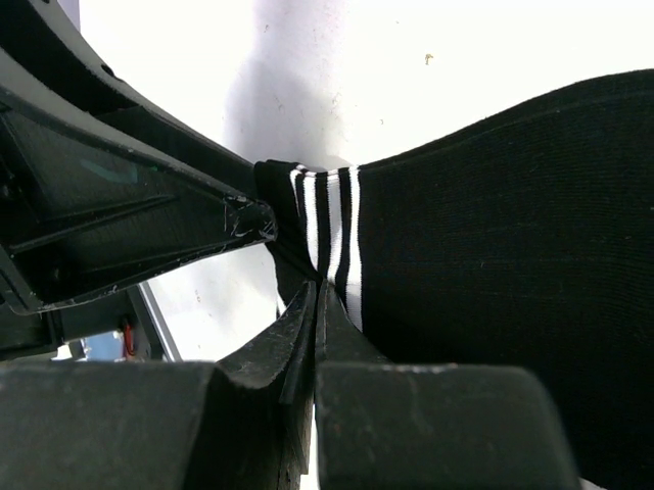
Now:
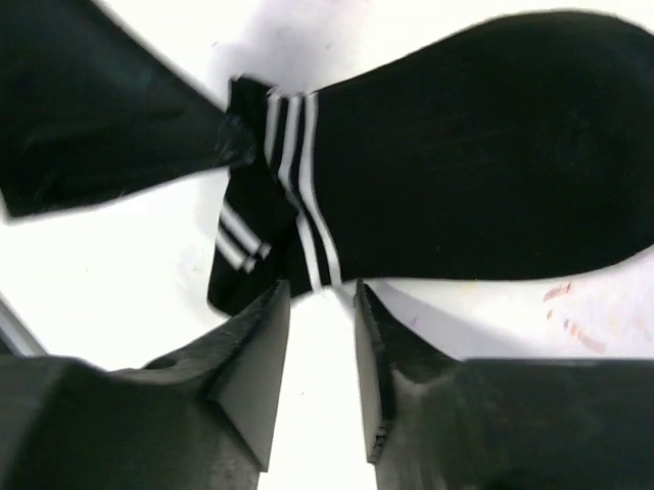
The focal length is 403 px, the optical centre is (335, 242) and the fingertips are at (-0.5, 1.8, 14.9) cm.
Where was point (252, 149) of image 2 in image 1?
[271, 226]
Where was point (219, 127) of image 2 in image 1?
[223, 207]
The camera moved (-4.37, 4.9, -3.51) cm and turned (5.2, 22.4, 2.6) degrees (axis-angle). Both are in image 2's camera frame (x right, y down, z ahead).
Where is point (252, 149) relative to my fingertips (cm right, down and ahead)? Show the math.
Match in image 1: (271, 226)
Lens distortion: small
Corrected for the turn = (271, 226) rotated by (-5.2, -22.4, -2.6) degrees = (89, 271)
Shift in x = 89 - 252 = -163 px
Pixels from centre = 89 - 335 = -246 px
Depth = (focal length · move right - pixels from centre · move ahead) / shift = (403 · (-4.37) - (-246) · (-3.51)) / (-163) = (-1761.11 - 863.46) / (-163) = -2624.57 / (-163) = 16.1 cm
Right of the camera = (x - centre x) · depth / focal length = (252 - 335) · 16.1 / 403 = -3.3 cm
Down from the camera = (y - centre y) · depth / focal length = (149 - 242) · 16.1 / 403 = -3.7 cm
Offset = (right, down, depth) - fingertips = (-3.3, -3.7, 16.1) - (-0.5, 1.8, 14.9) = (-2.8, -5.5, 1.2) cm
Is that point where the fingertips would close? no
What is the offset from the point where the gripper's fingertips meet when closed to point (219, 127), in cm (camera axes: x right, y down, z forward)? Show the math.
Match in image 1: (223, 207)
Lens distortion: small
Corrected for the turn = (223, 207) rotated by (-5.2, -22.4, -2.6) degrees = (21, 251)
Shift in x = 21 - 219 = -198 px
Pixels from centre = 21 - 335 = -314 px
Depth = (focal length · move right - pixels from centre · move ahead) / shift = (403 · (-4.37) - (-314) · (-3.51)) / (-198) = (-1761.11 - 1102.14) / (-198) = -2863.25 / (-198) = 14.5 cm
Right of the camera = (x - centre x) · depth / focal length = (219 - 335) · 14.5 / 403 = -4.2 cm
Down from the camera = (y - centre y) · depth / focal length = (127 - 242) · 14.5 / 403 = -4.1 cm
Offset = (right, down, depth) - fingertips = (-4.2, -4.1, 14.5) - (-0.5, 1.8, 14.9) = (-3.7, -5.9, -0.4) cm
Is that point where the fingertips would close? no
